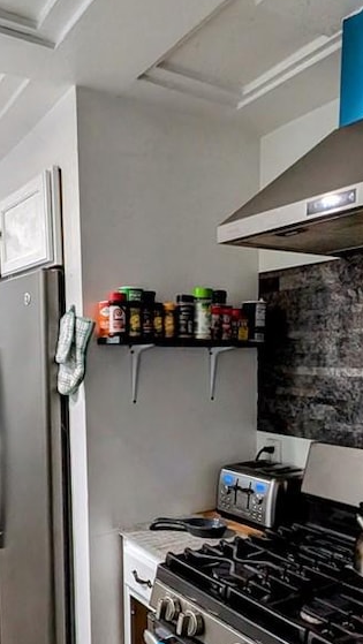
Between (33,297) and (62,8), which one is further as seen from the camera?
(33,297)

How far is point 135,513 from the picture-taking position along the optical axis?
6.09ft

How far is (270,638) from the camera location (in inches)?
40.6

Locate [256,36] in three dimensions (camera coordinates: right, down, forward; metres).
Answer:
(0.20, -0.75, 1.69)

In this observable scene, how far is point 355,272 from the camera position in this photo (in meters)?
1.89

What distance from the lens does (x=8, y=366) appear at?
2.06 meters

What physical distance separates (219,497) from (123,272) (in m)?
0.89

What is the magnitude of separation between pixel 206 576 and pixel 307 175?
1.03 meters

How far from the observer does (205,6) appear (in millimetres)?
1489

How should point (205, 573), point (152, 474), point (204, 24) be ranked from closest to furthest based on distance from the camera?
point (205, 573) < point (204, 24) < point (152, 474)

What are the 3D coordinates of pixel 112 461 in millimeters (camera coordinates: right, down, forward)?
(-238, 485, 1818)

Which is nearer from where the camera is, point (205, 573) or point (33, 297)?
point (205, 573)

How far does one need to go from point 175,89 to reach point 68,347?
0.90 meters

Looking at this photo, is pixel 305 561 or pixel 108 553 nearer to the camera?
pixel 305 561

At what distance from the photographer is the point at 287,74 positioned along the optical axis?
6.14ft

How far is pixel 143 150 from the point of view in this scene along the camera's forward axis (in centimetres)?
201

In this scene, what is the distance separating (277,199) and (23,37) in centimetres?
80

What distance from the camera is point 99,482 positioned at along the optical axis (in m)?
1.78

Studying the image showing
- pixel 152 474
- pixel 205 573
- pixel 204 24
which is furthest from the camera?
pixel 152 474

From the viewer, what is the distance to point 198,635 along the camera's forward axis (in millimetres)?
1197

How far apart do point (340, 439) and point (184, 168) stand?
111 cm

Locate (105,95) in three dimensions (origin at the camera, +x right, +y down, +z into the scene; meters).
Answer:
(-0.25, -0.71, 1.93)

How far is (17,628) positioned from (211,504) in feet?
3.04
